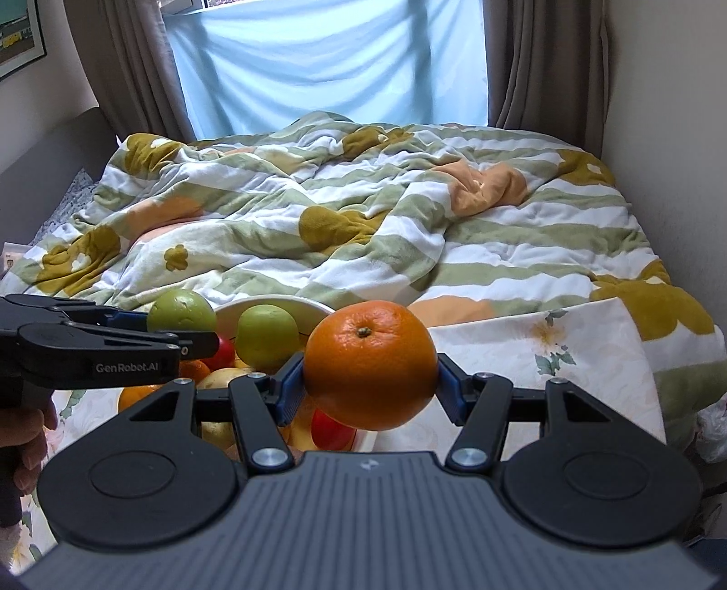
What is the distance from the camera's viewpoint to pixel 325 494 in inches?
1.87

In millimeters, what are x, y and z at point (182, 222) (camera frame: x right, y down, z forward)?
(-470, -144, 764)

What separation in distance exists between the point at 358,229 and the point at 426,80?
0.895m

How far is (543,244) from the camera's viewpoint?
591 mm

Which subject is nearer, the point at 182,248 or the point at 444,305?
the point at 444,305

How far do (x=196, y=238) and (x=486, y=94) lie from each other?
3.858 feet

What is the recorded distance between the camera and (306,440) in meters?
0.214

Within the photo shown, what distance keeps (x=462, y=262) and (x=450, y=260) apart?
0.024 meters

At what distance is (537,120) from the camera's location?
1.020m

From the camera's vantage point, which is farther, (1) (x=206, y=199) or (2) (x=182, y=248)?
(1) (x=206, y=199)

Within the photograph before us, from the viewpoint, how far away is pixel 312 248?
64.3 centimetres

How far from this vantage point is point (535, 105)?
0.979 m

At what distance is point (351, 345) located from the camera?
0.375ft

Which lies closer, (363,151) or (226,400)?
(226,400)

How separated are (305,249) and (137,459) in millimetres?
611

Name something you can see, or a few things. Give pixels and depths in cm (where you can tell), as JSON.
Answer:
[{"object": "floral cloth", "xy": [545, 363], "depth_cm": 23.8}, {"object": "bowl", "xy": [280, 301]}]

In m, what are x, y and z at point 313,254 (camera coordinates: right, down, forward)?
(-0.103, -0.046, 0.638)

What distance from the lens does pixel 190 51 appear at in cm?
107.7
